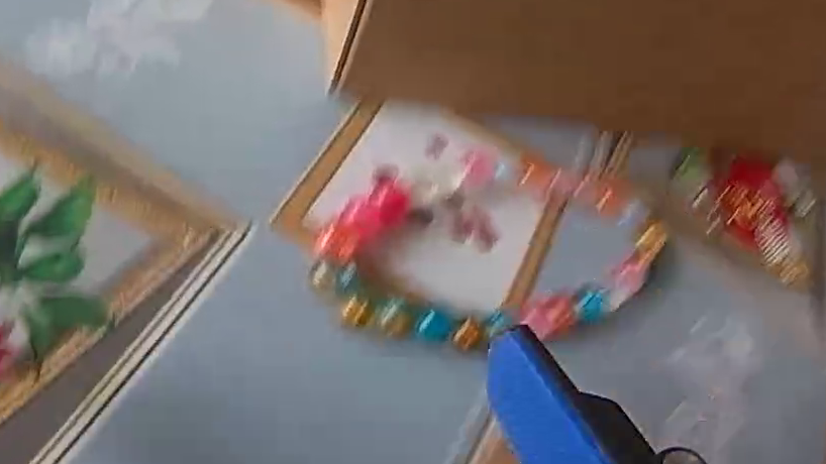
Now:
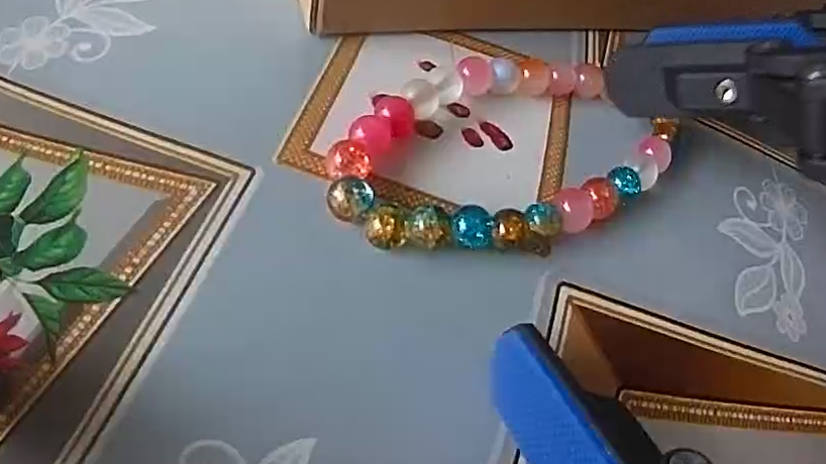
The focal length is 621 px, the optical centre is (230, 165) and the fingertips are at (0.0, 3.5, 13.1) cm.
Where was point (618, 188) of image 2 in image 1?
[582, 307]
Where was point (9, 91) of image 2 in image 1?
[32, 96]
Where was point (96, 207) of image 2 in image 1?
[98, 232]
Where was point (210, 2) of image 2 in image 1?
[241, 35]
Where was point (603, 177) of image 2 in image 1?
[571, 293]
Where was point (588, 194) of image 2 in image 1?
[552, 309]
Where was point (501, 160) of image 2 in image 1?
[481, 259]
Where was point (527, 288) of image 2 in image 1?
[472, 389]
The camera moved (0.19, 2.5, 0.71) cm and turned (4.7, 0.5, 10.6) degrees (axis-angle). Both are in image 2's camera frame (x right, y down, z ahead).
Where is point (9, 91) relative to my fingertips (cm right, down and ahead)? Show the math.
Same point in image 1: (32, 96)
Lens distortion: small
Without the rotation = (32, 96) rotated by (-4.7, -0.5, -10.6) degrees = (22, 185)
Shift in y = 185 - 91 = 94 px
Pixels from centre = 185 - 165 = 20 px
Depth = (focal length · move down - pixels from centre · move ahead) / shift = (621 · 2.5 - 20 · 0.71) / 94 = (1552.5 - 14.2) / 94 = 1538.3 / 94 = 16.4 cm
Right of the camera ≈ -6.1 cm
Down from the camera ≈ -2.1 cm
Offset = (right, down, depth) - fingertips = (-6.1, -2.1, 16.4) - (0.0, 3.5, 13.1) = (-6.1, -5.6, 3.3) cm
Between the fingers? no
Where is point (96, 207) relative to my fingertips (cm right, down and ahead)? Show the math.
Same point in image 1: (98, 232)
Lens distortion: small
Without the rotation = (98, 232) rotated by (-4.7, -0.5, -10.6) degrees = (110, 308)
Shift in y = 308 - 207 = 101 px
Pixels from centre = 308 - 165 = 143 px
Depth = (focal length · move down - pixels from centre · move ahead) / shift = (621 · 2.5 - 143 · 0.71) / 101 = (1552.5 - 101.53) / 101 = 1450.97 / 101 = 14.4 cm
Right of the camera = (x - centre x) · depth / focal length = (96 - 230) · 14.4 / 621 = -3.1 cm
Down from the camera = (y - centre y) · depth / focal length = (207 - 165) · 14.4 / 621 = 1.0 cm
Offset = (right, down, depth) - fingertips = (-3.1, 1.0, 14.4) - (0.0, 3.5, 13.1) = (-3.1, -2.5, 1.3) cm
Between the fingers? no
